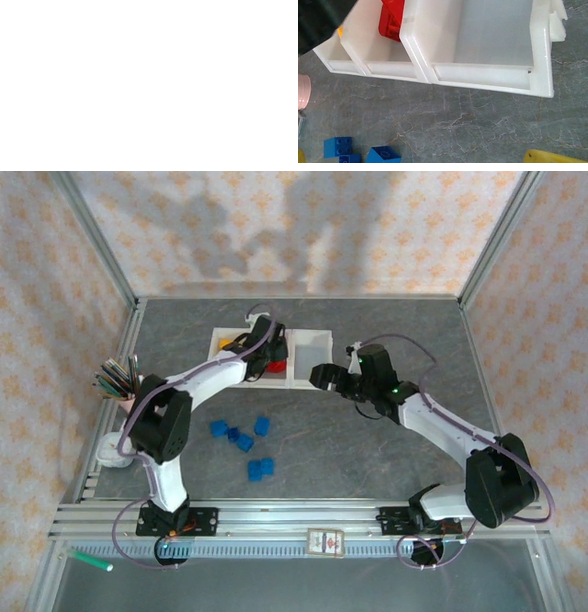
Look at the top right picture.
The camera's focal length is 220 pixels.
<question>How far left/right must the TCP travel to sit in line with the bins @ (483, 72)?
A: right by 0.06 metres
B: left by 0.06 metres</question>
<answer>A</answer>
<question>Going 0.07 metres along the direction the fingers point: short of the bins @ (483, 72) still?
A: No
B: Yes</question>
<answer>B</answer>
